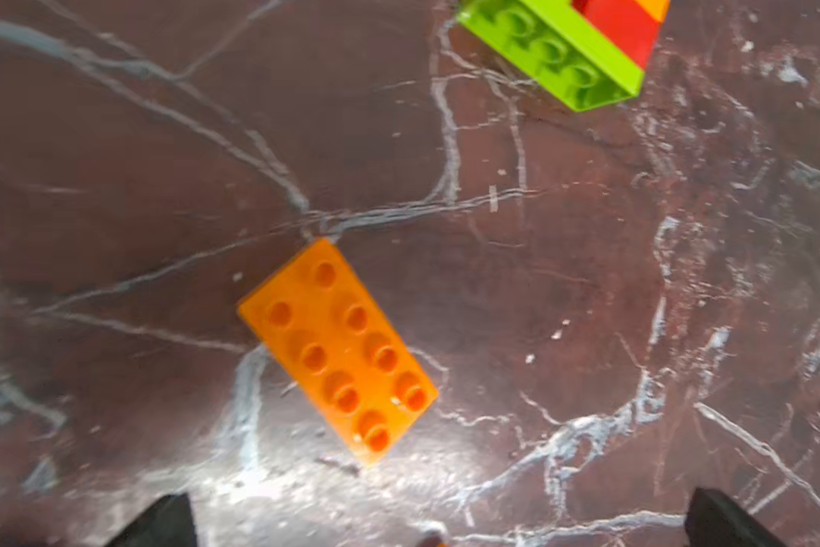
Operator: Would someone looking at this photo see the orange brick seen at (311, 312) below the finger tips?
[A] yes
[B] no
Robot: [B]
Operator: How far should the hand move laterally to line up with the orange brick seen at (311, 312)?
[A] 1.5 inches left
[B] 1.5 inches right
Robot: [A]
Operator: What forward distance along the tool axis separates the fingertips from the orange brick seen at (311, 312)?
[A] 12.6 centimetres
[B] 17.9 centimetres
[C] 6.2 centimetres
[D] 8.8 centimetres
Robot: [C]
